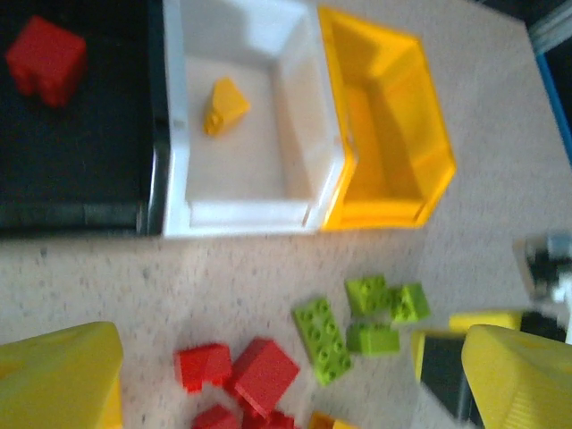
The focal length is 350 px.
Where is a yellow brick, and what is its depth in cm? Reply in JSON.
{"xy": [224, 105], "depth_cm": 27.1}
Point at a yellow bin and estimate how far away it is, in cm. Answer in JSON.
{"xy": [384, 116], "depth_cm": 37.1}
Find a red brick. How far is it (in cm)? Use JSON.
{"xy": [46, 57], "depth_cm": 22.3}
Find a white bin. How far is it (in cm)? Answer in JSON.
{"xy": [242, 215], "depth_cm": 24.8}
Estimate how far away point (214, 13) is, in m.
0.267
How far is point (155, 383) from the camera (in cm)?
23.0
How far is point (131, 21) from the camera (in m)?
0.262
